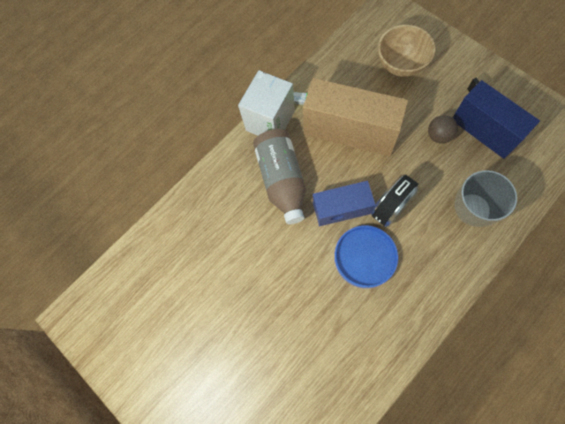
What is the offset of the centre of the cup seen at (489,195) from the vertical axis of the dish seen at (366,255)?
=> 19.5cm.
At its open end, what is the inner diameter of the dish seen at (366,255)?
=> 9.5cm.
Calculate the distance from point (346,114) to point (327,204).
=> 14.5cm.
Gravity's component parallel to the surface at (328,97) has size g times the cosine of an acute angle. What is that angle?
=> 90 deg.
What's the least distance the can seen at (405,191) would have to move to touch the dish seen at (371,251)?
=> 0.9cm.
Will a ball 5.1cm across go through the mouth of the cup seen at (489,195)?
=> Yes.
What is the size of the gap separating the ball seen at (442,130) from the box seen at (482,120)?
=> 1.5cm.
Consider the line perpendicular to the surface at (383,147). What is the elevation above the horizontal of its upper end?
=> 0 deg.
